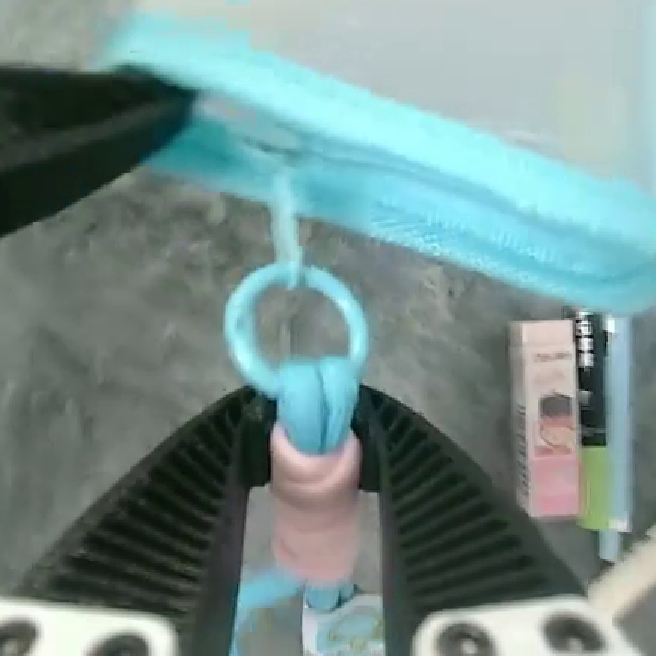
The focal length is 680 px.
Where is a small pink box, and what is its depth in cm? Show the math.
Location: (543, 346)
Edges: (542, 322), (547, 518)
Size in the image = √((547 - 542)² + (518 - 322)²) = 196 px
True size ≈ 5.8 cm
Distance = focal length × true size / size in the image = 680 × 5.8 / 196 = 20.1 cm
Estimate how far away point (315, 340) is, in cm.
21.2
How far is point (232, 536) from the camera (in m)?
0.098
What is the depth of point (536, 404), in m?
0.202
